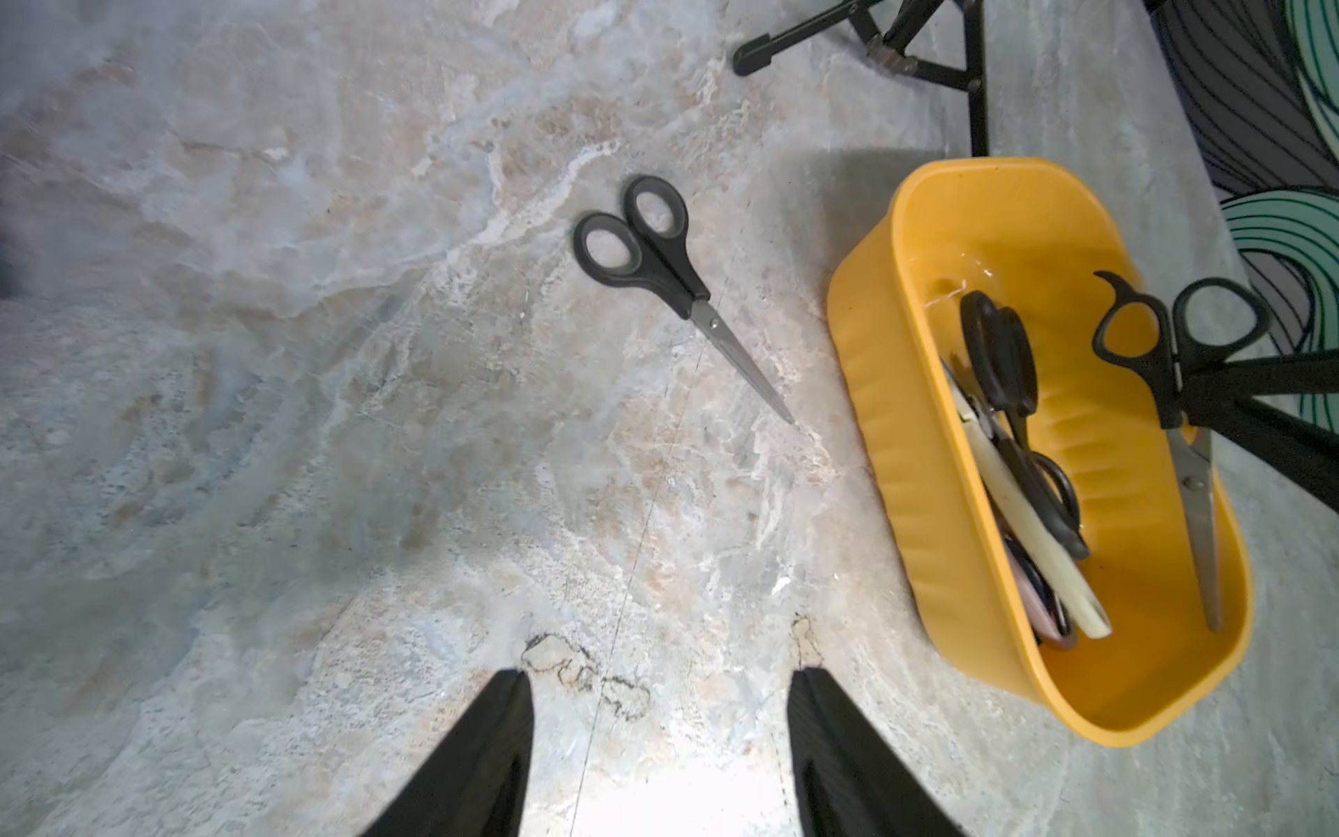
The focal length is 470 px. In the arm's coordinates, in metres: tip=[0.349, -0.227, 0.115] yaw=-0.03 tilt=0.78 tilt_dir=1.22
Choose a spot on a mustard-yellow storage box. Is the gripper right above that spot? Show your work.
Mustard-yellow storage box: at (890, 434)
Spot straight below the gripper: (583, 626)
Offset right in the image: about 0.138 m
Offset up in the image: about 0.079 m
Image right, in the arm's axes = (cos(yaw), sin(yaw)) = (cos(-0.03), sin(-0.03)) = (1.000, -0.030)
Image up, in the arm's axes = (-sin(yaw), cos(yaw)) = (0.030, 1.000)
Move = offset right * image right + offset up * image up = 0.138 * (1.000, -0.030) + 0.079 * (0.030, 1.000) = (0.140, 0.075) m
Target = tip + move = (0.349, -0.227) + (0.140, 0.075) = (0.489, -0.152) m
Length of the move = sqrt(0.140^2 + 0.075^2) = 0.159 m
Lined up (within 0.02 m)? 0.159 >= 0.02, so no
